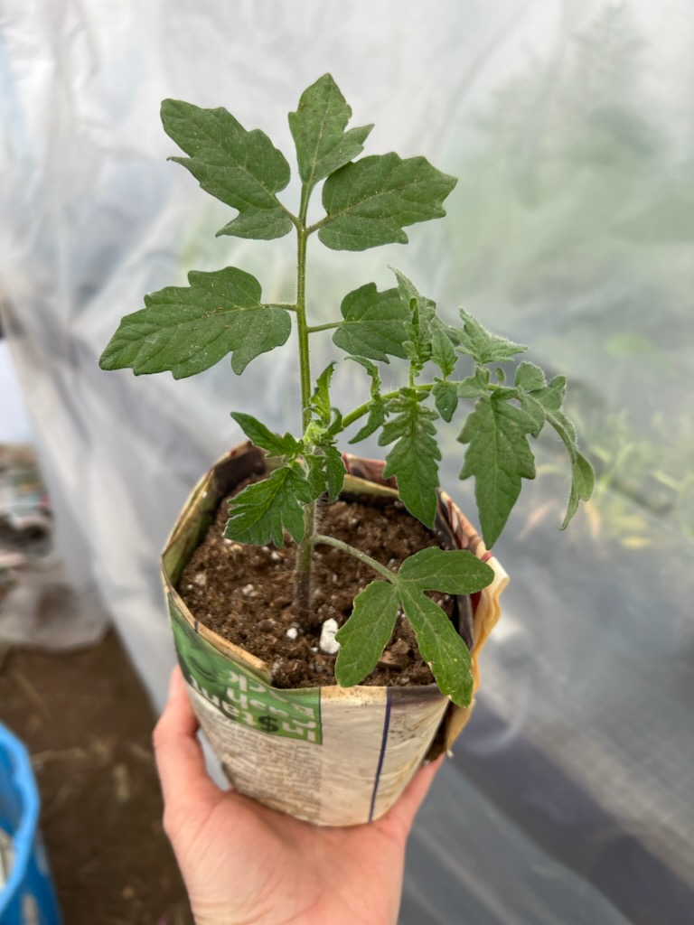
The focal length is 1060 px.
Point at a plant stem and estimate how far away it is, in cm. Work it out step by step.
Pixel: (305, 419)
Edges: (305, 190), (309, 626)
Size in the image = √((309 − 305)² + (626 − 190)²) = 436 px
Physical size ≈ 13.2 cm
Distance = focal length × physical size ÷ size in the image = 1060 × 13.2 ÷ 436 = 32.1 cm
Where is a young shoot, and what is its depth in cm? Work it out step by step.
Pixel: (364, 342)
Edges: (226, 111), (471, 694)
Size in the image = √((471 − 226)² + (694 − 111)²) = 632 px
Physical size ≈ 17.3 cm
Distance = focal length × physical size ÷ size in the image = 1060 × 17.3 ÷ 632 = 29.0 cm
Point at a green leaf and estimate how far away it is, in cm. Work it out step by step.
Pixel: (197, 328)
Edges: (105, 350), (282, 309)
Size in the image = √((282 − 105)² + (350 − 309)²) = 182 px
Physical size ≈ 4.9 cm
Distance = focal length × physical size ÷ size in the image = 1060 × 4.9 ÷ 182 = 28.5 cm
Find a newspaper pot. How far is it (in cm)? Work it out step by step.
Pixel: (325, 721)
Edges: (218, 462), (376, 817)
Size in the image = √((376 − 218)² + (817 − 462)²) = 389 px
Physical size ≈ 12.7 cm
Distance = focal length × physical size ÷ size in the image = 1060 × 12.7 ÷ 389 = 34.6 cm
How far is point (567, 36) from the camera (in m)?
0.394
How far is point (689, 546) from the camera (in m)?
0.416
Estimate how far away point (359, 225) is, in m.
0.298
